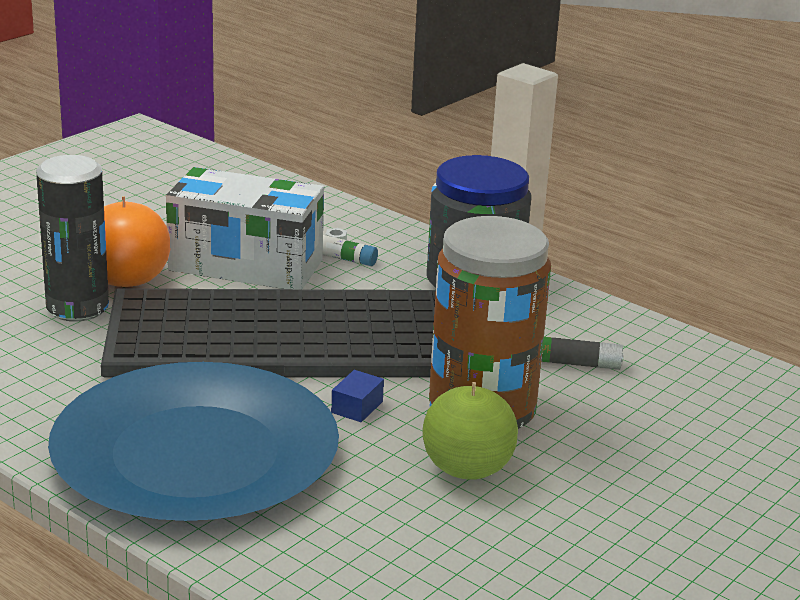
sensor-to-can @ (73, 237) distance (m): 1.25
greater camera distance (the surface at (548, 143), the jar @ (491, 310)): surface at (548, 143)
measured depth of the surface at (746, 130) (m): 3.86
